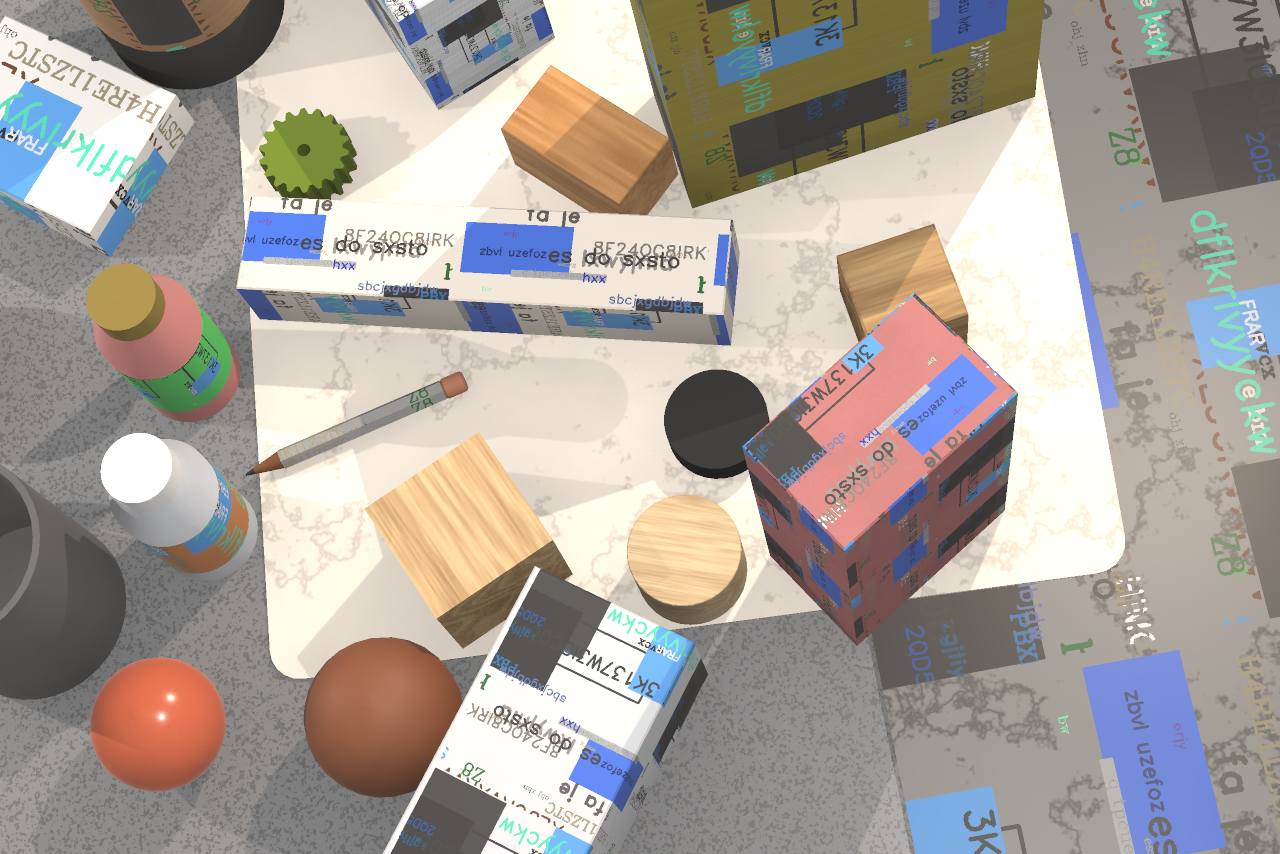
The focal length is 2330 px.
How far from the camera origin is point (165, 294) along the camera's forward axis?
0.990 m

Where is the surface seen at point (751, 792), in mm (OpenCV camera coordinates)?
(47, 154, 982)

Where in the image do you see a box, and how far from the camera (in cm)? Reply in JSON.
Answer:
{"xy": [491, 269], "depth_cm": 102.3}

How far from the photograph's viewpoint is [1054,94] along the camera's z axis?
183.5 centimetres

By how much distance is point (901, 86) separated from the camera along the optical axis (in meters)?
1.010

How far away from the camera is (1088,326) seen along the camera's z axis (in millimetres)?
1773

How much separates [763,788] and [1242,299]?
3.007 ft

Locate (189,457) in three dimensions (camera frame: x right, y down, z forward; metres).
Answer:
(-0.188, 0.013, 0.972)

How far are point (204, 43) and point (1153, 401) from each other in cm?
90.6

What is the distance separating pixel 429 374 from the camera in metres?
1.055

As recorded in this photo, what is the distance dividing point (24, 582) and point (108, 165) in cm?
23.0

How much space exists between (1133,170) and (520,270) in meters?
0.909

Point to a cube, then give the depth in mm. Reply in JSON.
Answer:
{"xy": [899, 276], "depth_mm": 996}

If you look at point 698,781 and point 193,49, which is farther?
point 193,49

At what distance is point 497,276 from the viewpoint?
3.351 feet

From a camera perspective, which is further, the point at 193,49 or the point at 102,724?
the point at 193,49

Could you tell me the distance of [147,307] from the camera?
97.2cm

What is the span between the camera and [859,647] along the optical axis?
0.995 meters
